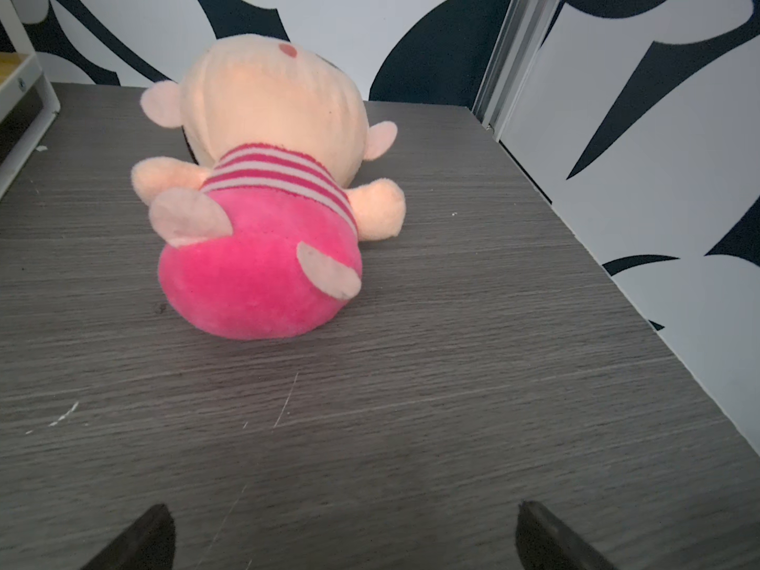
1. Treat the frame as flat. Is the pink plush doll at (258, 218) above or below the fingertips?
Above.
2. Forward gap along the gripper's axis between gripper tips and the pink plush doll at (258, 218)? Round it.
8 centimeters.
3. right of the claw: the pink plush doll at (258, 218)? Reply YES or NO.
NO.
